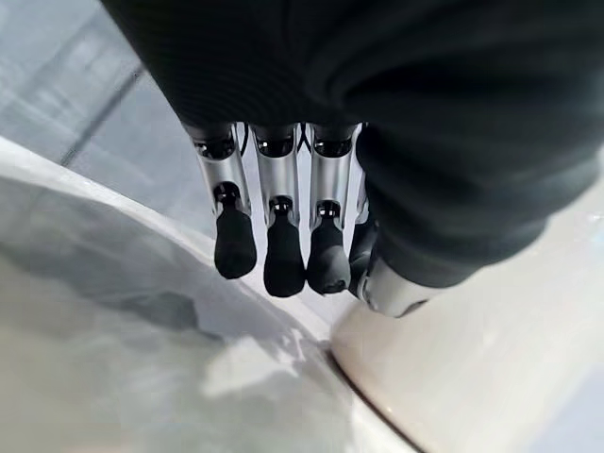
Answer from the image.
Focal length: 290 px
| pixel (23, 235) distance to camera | 79 millimeters. |
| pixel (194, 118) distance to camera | 84 millimeters. |
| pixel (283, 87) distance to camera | 64 millimeters. |
